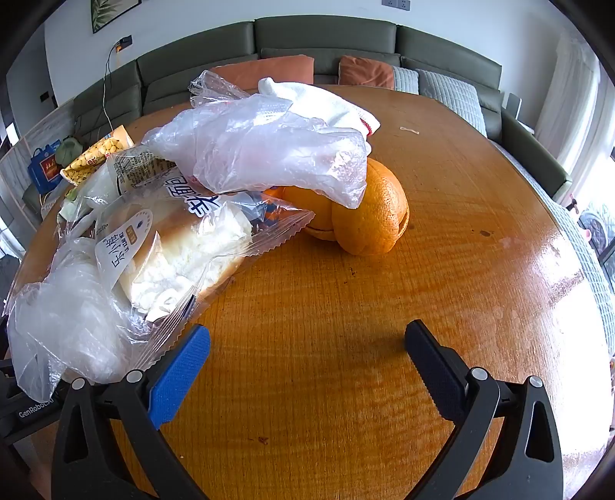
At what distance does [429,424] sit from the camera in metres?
0.067

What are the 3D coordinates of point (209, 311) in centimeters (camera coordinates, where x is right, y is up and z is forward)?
(-4.5, -2.3, 9.9)

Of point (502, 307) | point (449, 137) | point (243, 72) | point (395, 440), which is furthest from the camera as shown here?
point (243, 72)

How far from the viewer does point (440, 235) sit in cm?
12.5

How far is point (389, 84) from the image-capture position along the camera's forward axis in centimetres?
78.5

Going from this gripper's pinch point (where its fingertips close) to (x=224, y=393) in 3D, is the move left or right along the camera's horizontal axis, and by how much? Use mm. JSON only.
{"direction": "left", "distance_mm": 34}

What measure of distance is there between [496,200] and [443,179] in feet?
0.181

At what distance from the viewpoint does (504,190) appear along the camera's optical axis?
6.39 inches

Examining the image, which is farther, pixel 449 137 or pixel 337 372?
pixel 449 137

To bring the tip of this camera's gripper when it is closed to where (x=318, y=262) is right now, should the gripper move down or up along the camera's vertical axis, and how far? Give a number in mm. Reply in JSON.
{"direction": "up", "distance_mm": 35}

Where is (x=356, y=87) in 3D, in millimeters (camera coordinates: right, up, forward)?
(89, 317, 345)

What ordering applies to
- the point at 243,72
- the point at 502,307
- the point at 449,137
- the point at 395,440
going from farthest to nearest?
the point at 243,72
the point at 449,137
the point at 502,307
the point at 395,440

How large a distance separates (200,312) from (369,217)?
0.287 feet

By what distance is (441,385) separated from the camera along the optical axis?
0.058 m

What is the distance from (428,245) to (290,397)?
10.5 cm

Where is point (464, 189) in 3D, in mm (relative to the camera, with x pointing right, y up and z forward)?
(128, 58, 156)

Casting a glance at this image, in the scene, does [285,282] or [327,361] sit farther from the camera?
[285,282]

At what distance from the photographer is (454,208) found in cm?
14.1

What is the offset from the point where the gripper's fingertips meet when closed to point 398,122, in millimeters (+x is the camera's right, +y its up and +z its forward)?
(108, 201, 105)

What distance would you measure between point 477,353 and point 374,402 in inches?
2.17

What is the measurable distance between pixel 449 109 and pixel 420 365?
1.544ft

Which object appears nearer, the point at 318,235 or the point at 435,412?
the point at 435,412

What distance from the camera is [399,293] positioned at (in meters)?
0.103

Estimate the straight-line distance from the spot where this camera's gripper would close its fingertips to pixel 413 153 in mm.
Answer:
174

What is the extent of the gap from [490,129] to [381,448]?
150.6cm

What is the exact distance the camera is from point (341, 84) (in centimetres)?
85.3

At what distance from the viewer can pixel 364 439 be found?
0.066m
